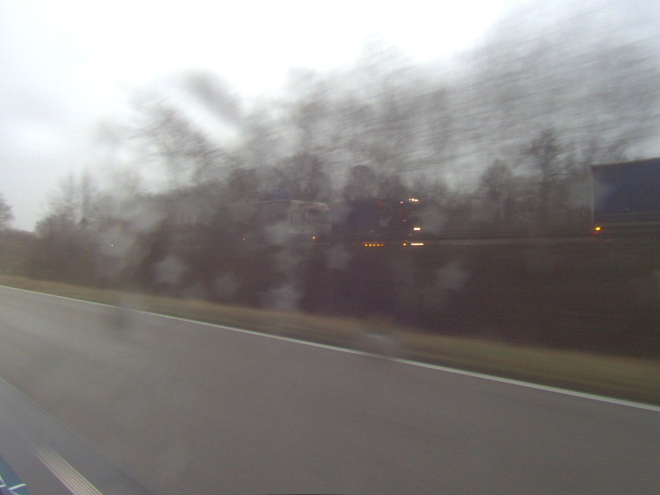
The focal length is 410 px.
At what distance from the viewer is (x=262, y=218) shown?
15.6m

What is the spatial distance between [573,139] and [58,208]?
95.0 ft

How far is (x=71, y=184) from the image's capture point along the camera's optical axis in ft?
87.9

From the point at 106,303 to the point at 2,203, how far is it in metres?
66.9

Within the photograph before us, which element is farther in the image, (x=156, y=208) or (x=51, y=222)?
(x=51, y=222)

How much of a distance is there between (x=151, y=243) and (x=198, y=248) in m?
3.56

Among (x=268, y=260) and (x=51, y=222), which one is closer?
(x=268, y=260)

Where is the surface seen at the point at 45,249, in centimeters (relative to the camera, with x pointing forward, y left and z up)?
(3006, 2148, -14)

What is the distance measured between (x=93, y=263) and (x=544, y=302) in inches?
929

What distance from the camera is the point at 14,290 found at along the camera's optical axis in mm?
16936

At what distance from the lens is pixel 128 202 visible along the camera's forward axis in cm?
3389

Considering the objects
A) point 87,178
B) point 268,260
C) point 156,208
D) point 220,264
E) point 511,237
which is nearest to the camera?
point 511,237

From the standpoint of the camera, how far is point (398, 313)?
10520 mm

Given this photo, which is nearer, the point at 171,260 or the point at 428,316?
the point at 428,316

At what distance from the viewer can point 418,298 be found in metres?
10.6

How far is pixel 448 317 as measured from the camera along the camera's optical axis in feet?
32.3

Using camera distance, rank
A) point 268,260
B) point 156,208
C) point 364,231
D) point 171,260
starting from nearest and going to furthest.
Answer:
point 364,231 → point 268,260 → point 171,260 → point 156,208

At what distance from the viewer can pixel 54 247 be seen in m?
28.2

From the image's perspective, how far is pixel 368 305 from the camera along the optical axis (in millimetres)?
11337

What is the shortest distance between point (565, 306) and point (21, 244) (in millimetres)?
43368

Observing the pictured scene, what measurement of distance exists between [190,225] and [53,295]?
214 inches

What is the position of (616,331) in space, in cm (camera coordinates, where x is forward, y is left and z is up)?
(802, -537, -152)

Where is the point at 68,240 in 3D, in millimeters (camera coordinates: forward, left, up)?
(27095, 17732, 464)
